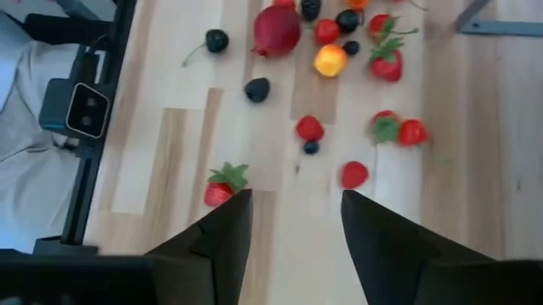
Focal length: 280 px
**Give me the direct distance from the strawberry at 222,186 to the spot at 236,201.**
~15.0 centimetres.

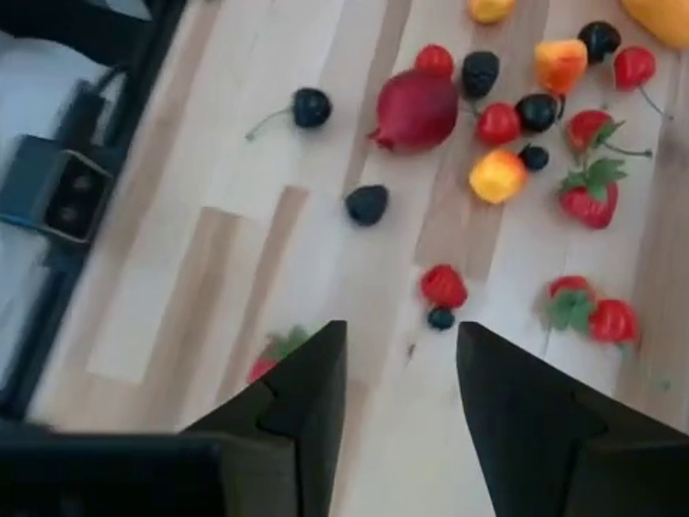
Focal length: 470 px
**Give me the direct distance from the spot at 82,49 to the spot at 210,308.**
~18.3 centimetres.

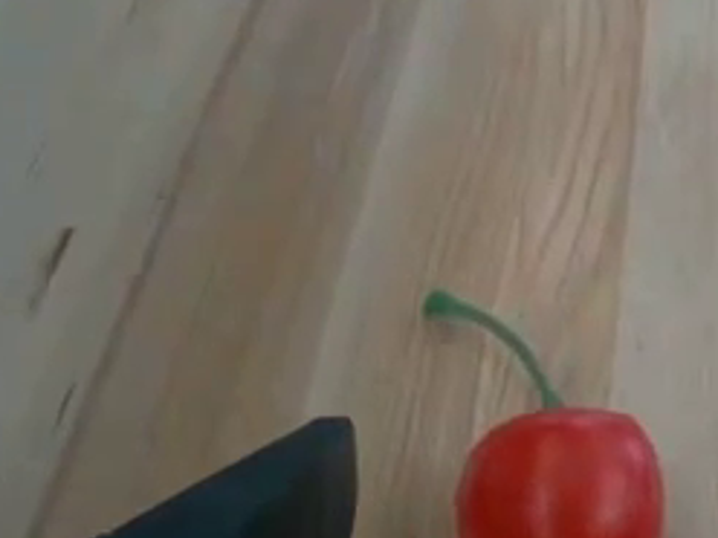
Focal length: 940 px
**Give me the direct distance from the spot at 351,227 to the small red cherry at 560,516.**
~6.8 centimetres.

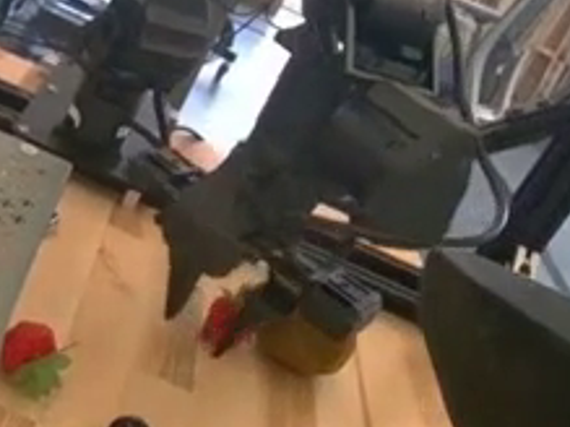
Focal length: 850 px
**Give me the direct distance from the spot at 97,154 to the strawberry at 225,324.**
~20.6 centimetres.

